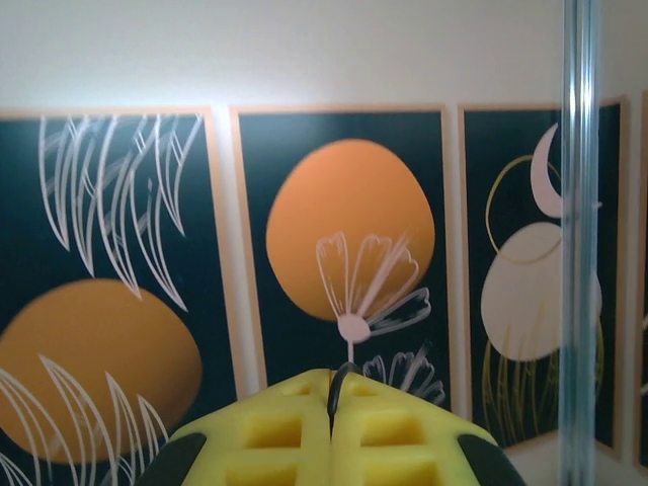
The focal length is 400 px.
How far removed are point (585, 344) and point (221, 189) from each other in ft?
2.29

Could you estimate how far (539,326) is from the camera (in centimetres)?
73.0

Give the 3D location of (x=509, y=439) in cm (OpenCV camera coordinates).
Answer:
(34.8, 36.1, 73.6)

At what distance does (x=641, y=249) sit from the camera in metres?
0.63

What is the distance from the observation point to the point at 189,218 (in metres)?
0.50

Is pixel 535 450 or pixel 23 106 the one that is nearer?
pixel 23 106

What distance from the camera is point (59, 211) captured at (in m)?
0.45

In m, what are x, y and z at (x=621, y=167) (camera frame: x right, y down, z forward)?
(0.487, -0.127, 0.645)

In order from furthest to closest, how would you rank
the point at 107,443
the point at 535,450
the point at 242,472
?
the point at 535,450 > the point at 107,443 > the point at 242,472

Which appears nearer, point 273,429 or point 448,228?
point 273,429

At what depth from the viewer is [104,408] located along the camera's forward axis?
49.1cm

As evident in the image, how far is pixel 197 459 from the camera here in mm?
61

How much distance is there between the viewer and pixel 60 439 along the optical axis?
477 mm

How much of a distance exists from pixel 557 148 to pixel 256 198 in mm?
538

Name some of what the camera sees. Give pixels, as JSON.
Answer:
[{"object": "black cable", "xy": [341, 372]}]

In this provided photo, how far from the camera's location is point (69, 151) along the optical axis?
447 millimetres

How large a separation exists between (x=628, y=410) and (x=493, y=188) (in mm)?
455

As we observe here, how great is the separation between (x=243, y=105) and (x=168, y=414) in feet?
1.34
